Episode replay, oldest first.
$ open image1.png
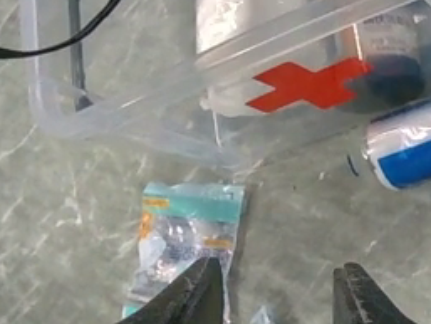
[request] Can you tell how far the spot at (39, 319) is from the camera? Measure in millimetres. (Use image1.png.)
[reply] 458
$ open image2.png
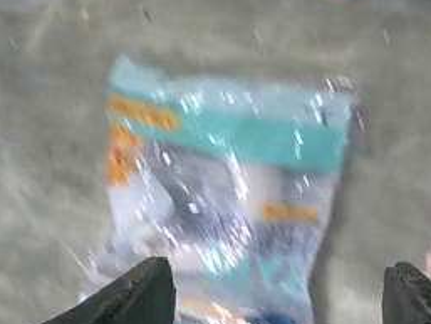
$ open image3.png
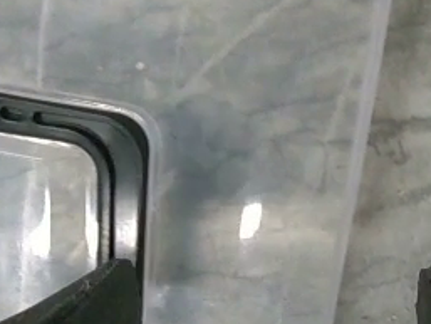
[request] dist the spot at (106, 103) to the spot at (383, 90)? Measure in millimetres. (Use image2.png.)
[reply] 87
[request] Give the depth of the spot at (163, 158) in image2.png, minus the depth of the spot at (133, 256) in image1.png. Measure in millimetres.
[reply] -230
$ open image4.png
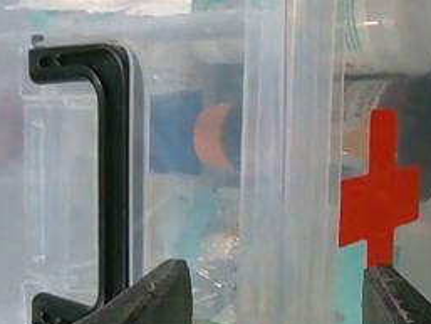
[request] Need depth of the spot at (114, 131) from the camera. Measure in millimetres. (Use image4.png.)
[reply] 170
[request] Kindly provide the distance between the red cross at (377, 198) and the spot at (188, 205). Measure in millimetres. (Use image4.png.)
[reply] 66
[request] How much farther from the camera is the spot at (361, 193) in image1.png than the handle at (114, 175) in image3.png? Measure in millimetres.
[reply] 148
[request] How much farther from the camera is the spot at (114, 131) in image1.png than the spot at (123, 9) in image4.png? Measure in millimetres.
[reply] 103
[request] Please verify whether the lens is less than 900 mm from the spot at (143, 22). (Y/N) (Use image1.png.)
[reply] Y
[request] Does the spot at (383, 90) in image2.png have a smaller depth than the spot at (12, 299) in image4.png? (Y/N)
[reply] Y
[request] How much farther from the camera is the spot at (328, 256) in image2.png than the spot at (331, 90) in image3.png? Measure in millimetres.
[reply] 26
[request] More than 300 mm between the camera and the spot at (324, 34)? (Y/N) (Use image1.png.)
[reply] N
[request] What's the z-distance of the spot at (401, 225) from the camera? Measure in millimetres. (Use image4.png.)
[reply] 208
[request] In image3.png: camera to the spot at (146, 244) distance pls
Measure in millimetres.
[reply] 184
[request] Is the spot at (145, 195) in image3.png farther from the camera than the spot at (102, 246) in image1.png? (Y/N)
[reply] N
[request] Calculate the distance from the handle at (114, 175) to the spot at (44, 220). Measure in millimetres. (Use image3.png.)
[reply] 27
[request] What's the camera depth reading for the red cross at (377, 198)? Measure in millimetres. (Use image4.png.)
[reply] 194
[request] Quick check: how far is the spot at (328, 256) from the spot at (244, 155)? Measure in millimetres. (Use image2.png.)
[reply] 37
